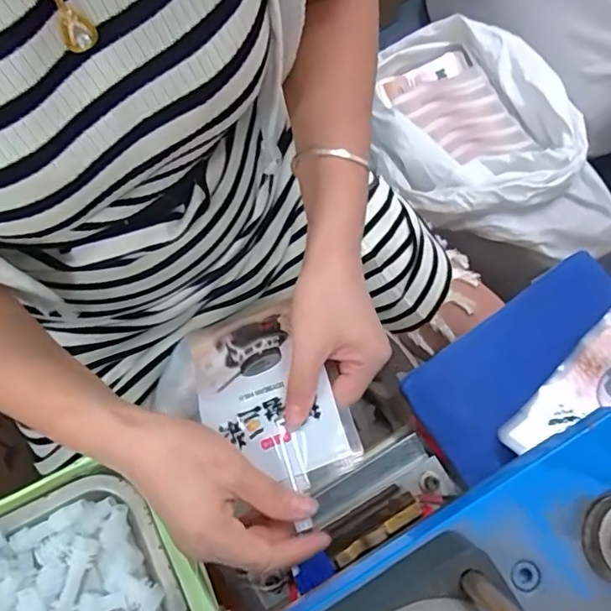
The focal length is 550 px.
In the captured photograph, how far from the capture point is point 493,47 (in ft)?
2.912

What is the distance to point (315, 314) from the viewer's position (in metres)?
0.353

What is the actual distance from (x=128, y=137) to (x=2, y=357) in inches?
6.52

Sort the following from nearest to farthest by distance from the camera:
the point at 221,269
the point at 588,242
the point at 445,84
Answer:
the point at 221,269 → the point at 588,242 → the point at 445,84

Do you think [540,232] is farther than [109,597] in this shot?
Yes

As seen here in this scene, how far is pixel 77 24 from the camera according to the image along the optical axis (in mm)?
230

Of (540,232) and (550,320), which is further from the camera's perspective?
(540,232)

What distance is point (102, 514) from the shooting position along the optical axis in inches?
16.06

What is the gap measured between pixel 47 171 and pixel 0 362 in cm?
14.3

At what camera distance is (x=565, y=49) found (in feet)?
3.105

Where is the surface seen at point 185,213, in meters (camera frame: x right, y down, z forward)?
(-0.095, -0.073, 0.433)

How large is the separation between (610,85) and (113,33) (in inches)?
35.96

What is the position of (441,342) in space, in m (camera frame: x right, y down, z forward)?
(0.147, 0.040, 0.595)

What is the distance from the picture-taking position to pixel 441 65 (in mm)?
997

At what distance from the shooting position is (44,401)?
1.065ft

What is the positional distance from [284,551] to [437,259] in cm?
36.8

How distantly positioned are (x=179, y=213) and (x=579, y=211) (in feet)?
2.210

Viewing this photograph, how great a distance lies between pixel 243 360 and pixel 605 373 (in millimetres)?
275

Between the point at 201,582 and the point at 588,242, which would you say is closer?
the point at 201,582

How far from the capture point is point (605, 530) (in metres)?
0.201

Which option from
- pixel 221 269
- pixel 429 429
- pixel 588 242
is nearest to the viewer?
pixel 429 429

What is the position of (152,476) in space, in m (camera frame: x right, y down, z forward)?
(-0.086, 0.096, 0.308)

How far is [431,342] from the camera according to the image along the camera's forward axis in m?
0.598
